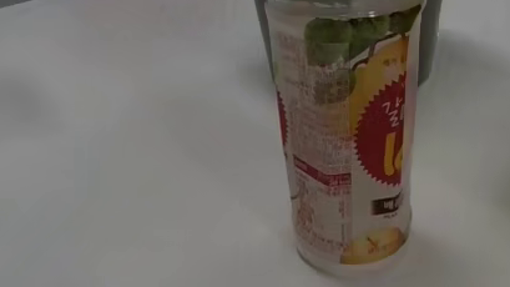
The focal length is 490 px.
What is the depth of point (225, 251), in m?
0.29
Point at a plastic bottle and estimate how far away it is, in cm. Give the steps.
Location: (346, 60)
Edge pixels: (268, 30), (418, 38)
Span in pixels = sqrt((418 - 268)^2 + (38 - 30)^2) = 150 px
Physical span: about 6.2 cm
Distance from the camera = focal length * physical span / span in pixels = 490 * 6.2 / 150 = 20.3 cm
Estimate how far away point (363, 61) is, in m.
0.20
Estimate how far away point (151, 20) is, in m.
0.68
